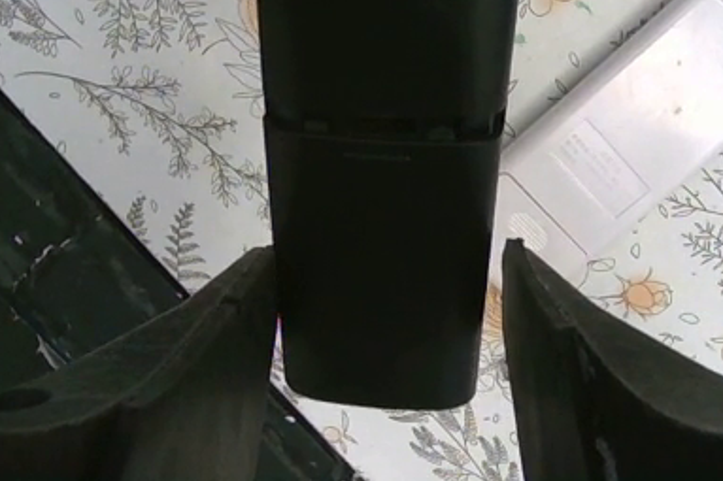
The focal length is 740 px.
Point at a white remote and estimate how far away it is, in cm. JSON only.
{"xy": [695, 76], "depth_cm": 26.3}
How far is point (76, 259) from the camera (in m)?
0.32
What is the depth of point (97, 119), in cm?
29.4
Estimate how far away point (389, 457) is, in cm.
33.6
